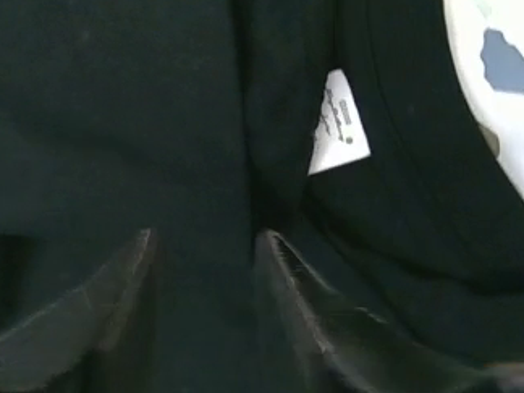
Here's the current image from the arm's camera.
If the robot grabbed at the view's centre and missed the black cloth at x=99, y=71, which way should the next attempt move, right or left?
A) left
B) right
-> A
To approach the label at x=340, y=143 from its side facing away from the gripper, should you come in from the right or left, in the camera's view?
A) left
B) right
-> B
